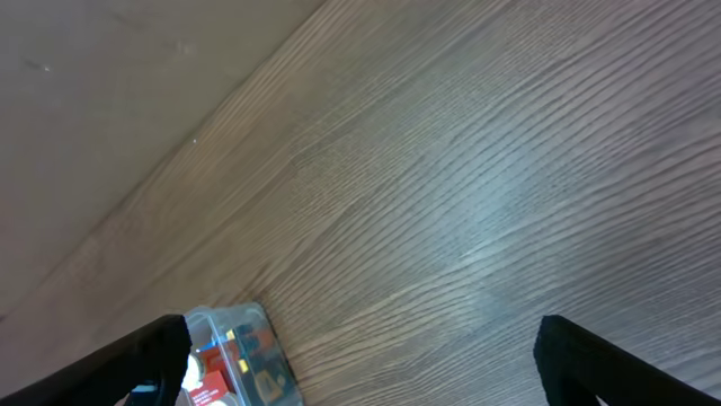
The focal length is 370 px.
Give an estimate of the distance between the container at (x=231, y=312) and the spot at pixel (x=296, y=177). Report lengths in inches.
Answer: 8 in
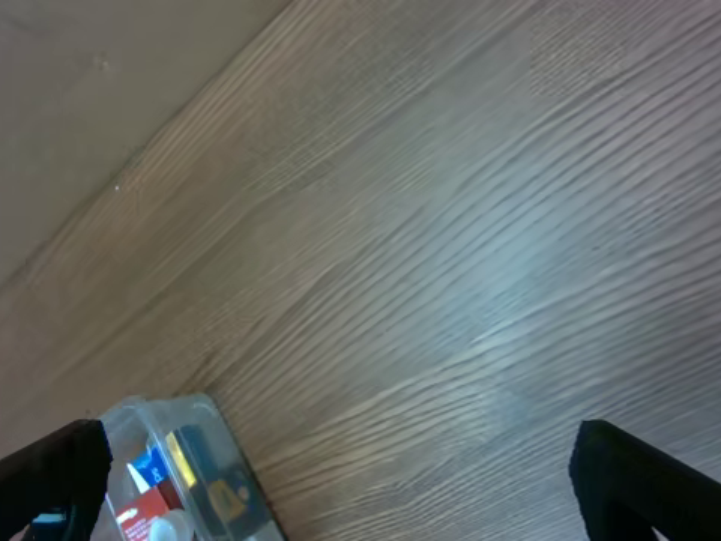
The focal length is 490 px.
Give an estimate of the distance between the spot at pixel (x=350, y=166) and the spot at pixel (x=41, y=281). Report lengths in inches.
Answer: 18 in
